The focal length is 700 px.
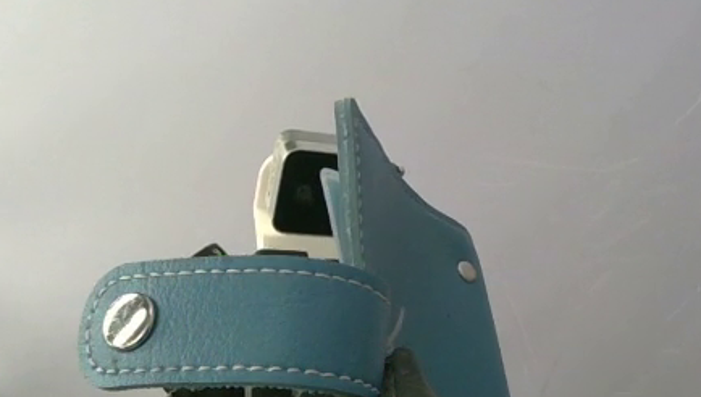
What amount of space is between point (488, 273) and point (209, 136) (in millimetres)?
306

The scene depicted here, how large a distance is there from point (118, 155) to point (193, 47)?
130mm

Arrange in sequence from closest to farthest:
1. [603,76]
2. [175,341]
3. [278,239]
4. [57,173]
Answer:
[175,341] → [278,239] → [603,76] → [57,173]

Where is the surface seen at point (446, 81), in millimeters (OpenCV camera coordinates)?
(93, -111, 685)

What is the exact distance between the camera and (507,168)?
0.680 metres

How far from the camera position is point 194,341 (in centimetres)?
10.6

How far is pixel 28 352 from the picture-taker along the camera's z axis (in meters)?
0.727

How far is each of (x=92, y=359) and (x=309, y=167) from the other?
8.18 inches

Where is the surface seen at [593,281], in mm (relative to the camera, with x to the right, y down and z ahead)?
(239, 82, 673)

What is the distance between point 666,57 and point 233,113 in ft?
1.371

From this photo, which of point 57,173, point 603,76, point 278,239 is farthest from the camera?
point 57,173

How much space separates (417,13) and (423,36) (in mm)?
22

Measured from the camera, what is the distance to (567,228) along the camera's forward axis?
67.5cm

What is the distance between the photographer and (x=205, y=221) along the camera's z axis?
0.707m

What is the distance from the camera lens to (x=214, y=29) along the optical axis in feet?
2.308

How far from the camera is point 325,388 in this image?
0.350 feet

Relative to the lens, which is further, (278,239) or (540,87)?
(540,87)

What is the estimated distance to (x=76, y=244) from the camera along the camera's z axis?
0.720 metres

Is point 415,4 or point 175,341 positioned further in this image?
point 415,4

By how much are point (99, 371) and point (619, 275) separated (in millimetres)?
642

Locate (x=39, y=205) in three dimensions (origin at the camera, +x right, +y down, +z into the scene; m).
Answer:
(-0.314, 0.009, 0.723)

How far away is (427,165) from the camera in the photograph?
27.05 inches

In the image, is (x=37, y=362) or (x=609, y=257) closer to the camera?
(x=609, y=257)
